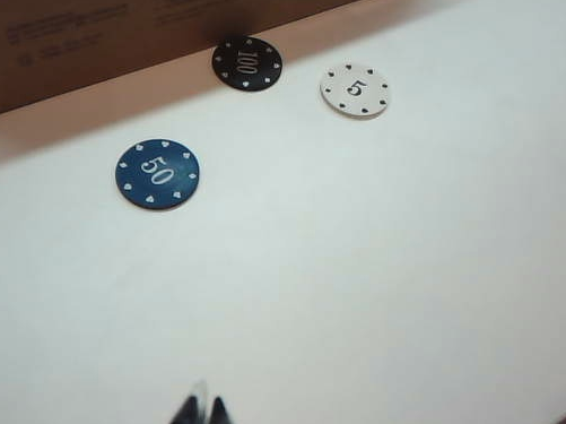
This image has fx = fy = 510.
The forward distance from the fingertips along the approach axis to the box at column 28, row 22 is 0.167 m.
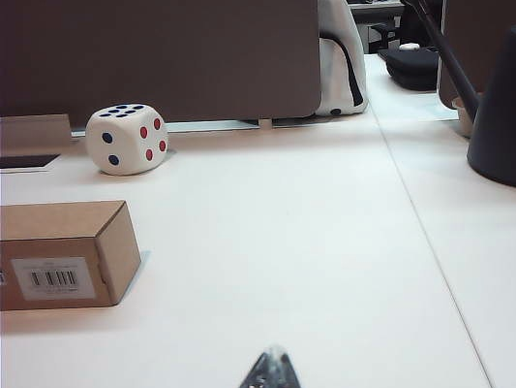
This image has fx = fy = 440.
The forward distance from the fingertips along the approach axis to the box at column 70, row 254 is 0.202 m.
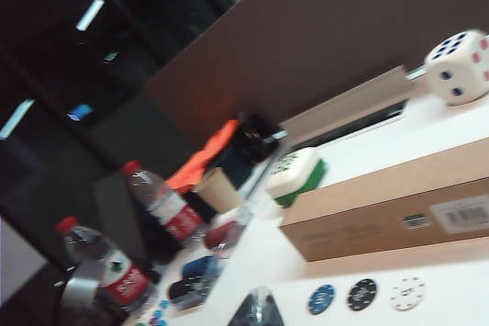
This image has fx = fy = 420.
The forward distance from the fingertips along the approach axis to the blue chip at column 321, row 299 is 0.253 m.
